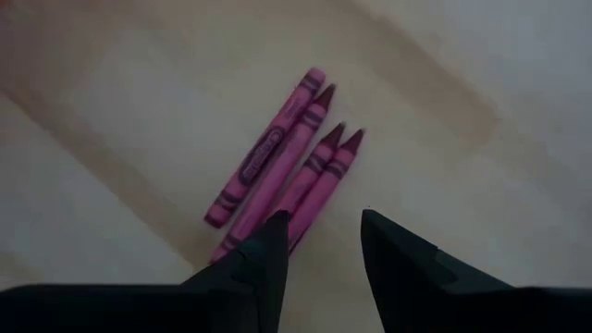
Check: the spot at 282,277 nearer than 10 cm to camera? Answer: Yes
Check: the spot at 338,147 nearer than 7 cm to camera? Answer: No
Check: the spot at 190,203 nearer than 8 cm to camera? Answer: No
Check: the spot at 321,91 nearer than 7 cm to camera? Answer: No
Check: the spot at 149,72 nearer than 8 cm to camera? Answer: No
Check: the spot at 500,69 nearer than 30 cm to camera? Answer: Yes
